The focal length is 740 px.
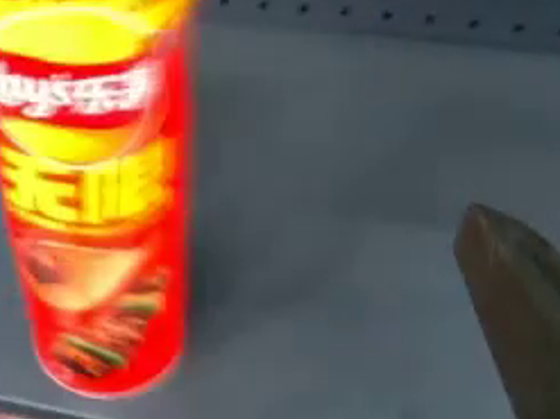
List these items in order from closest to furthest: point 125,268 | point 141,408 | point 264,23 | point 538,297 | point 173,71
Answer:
point 538,297 < point 173,71 < point 125,268 < point 141,408 < point 264,23

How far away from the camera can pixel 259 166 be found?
15.53 inches

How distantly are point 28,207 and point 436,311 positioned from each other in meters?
0.196

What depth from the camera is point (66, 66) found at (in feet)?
0.548

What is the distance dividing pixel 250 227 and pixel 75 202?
0.535 feet

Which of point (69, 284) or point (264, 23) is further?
point (264, 23)

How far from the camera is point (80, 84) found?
172 mm

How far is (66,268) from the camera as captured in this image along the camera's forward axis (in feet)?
0.751

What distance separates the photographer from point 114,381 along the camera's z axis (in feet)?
0.922

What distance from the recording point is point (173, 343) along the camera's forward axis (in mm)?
290

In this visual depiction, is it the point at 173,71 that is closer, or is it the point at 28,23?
the point at 28,23

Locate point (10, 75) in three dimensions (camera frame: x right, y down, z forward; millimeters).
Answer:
(-63, -32, 170)

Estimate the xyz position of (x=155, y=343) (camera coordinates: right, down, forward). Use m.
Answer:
(-0.046, 0.050, 0.275)

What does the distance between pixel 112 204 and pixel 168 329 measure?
0.083 metres

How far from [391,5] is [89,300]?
0.935 ft

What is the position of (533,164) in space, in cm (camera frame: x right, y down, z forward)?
(12.4, -2.2, 41.8)

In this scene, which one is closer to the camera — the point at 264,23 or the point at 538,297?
the point at 538,297

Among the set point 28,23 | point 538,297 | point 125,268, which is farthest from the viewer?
point 125,268

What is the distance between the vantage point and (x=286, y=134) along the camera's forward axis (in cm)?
41.4

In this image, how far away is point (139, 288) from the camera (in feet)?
0.808

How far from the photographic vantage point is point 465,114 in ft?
1.442

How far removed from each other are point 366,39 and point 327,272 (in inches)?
7.32

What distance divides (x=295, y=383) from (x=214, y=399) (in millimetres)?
34
